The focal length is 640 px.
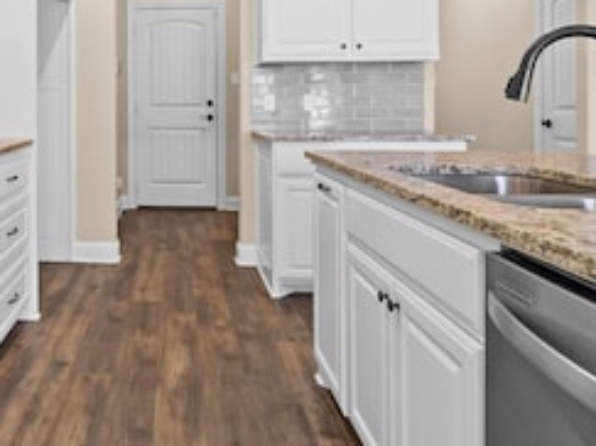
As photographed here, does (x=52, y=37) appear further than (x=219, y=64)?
No

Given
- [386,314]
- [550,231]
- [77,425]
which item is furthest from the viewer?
[77,425]

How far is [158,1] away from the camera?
613cm

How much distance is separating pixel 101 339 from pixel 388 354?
5.30 ft

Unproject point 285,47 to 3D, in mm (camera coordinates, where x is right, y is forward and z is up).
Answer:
(-94, 3964, 1093)

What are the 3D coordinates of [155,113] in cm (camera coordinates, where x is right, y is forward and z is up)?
(-147, 637, 112)

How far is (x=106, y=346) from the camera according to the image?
111 inches

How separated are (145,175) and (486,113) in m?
3.34

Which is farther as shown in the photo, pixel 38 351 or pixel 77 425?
pixel 38 351

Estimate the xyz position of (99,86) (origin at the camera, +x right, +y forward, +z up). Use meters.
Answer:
(-1.37, 4.18, 0.93)

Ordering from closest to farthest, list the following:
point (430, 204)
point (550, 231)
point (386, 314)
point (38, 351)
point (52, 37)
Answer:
point (550, 231) < point (430, 204) < point (386, 314) < point (38, 351) < point (52, 37)

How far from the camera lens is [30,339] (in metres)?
2.83

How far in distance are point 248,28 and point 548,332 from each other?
3.64 metres

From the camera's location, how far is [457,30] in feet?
21.1

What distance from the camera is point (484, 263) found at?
1.21 meters

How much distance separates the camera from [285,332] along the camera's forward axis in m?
3.20

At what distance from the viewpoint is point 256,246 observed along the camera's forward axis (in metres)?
4.39

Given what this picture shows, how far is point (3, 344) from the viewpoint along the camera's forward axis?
276 cm

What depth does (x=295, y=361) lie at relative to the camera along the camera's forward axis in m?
2.84

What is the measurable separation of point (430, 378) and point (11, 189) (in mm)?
1917

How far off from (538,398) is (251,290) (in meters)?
2.86

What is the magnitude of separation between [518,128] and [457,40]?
99 cm

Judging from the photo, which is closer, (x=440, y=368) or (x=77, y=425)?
(x=440, y=368)
